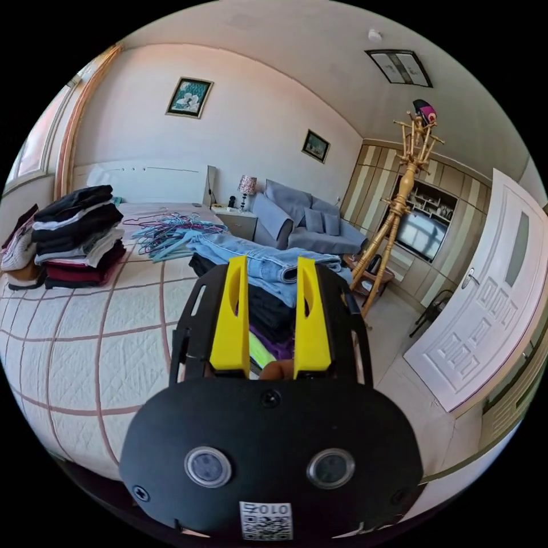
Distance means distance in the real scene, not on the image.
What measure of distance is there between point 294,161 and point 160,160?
208.9 cm

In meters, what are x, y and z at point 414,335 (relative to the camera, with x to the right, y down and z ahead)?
(2.246, 0.897, 1.886)

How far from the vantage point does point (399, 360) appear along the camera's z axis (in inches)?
56.15

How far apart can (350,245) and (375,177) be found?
1814mm

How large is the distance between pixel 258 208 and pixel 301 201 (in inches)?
35.05

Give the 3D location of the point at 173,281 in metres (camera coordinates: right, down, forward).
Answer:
(-0.386, 0.008, 0.536)

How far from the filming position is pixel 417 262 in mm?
2590

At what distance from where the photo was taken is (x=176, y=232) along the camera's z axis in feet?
2.600

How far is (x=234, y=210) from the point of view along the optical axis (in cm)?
207.4

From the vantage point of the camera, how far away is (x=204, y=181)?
1.803m

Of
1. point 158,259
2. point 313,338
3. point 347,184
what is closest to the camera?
point 313,338

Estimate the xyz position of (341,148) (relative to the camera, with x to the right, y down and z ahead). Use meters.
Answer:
(1.416, -2.772, 2.551)

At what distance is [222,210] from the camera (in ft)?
6.374

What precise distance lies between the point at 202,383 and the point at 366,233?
12.790ft

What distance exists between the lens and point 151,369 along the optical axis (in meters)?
0.262

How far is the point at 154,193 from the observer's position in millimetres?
1523

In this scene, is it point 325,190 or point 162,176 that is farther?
point 325,190

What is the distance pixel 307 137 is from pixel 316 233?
178.2cm

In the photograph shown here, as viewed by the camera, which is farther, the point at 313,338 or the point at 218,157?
the point at 218,157

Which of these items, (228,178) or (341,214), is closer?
(228,178)

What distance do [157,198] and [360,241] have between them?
142.42 inches

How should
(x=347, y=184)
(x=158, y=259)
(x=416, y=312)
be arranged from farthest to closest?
(x=347, y=184), (x=416, y=312), (x=158, y=259)

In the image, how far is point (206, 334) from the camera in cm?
6.9
